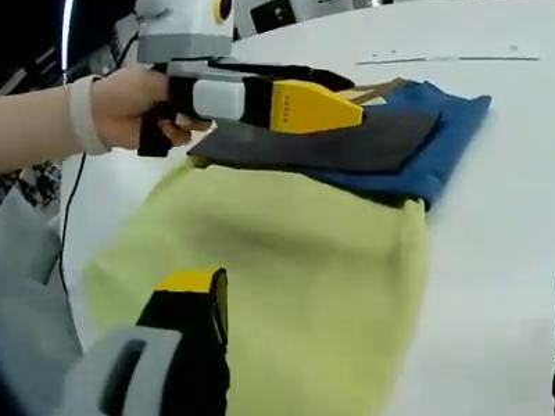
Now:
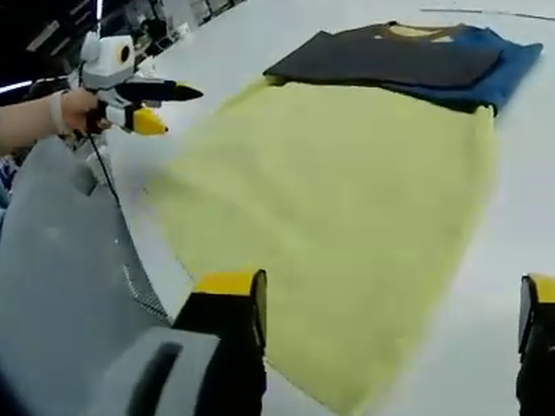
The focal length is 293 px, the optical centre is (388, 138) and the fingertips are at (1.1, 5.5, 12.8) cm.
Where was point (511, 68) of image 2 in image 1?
[451, 135]
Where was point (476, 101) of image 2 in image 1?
[403, 194]
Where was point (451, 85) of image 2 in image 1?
[376, 169]
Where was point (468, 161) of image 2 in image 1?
[393, 272]
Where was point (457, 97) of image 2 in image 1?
[381, 188]
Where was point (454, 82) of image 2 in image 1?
[379, 166]
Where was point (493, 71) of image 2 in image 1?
[428, 143]
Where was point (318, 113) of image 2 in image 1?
[239, 204]
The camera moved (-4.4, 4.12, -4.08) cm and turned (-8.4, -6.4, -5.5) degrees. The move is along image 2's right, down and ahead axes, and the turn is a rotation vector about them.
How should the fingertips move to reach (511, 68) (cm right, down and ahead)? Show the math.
Match in image 1: (451, 135)
Lens distortion: too large to triangulate
Depth by eye ≈ 27.6 cm
Right of the camera ≈ 12.5 cm
Down from the camera ≈ -7.2 cm
Offset = (right, down, depth) - fingertips = (12.5, -7.2, 27.6) - (1.1, 5.5, 12.8) = (11.4, -12.7, 14.8) cm
Between the fingers? no
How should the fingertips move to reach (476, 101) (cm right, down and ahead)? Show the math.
Match in image 1: (403, 194)
Lens distortion: small
Without the rotation = (403, 194) rotated by (8.4, 6.4, 5.5) degrees = (432, 154)
Disparity in y = 154 - 101 = 53 px
Pixels from centre = 154 - 138 = 16 px
Depth = (focal length * move down - pixels from centre * move ahead) / disparity = (293 * 4.12 - 16 * (-4.08)) / 53 = (1207.16 - (-65.28)) / 53 = 1272.44 / 53 = 24.0 cm
Right of the camera ≈ 7.4 cm
Down from the camera ≈ -3.1 cm
Offset = (right, down, depth) - fingertips = (7.4, -3.1, 24.0) - (1.1, 5.5, 12.8) = (6.3, -8.6, 11.2) cm
Between the fingers? no
